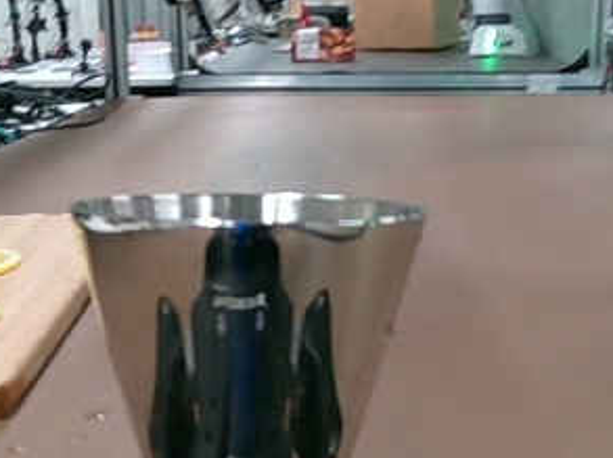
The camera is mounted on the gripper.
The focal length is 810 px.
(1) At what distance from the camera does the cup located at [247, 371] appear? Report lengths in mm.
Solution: The cup located at [247, 371] is at a depth of 100 millimeters.
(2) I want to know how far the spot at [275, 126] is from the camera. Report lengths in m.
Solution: The depth of the spot at [275, 126] is 1.286 meters.
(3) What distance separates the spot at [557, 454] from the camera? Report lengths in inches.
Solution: The distance between the lens and the spot at [557, 454] is 13.8 inches.
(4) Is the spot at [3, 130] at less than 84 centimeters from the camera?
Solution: No.
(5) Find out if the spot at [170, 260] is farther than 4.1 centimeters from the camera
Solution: Yes.
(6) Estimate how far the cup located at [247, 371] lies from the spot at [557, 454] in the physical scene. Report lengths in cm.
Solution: The 3D distance between the spot at [557, 454] and the cup located at [247, 371] comes to 28.5 centimeters.
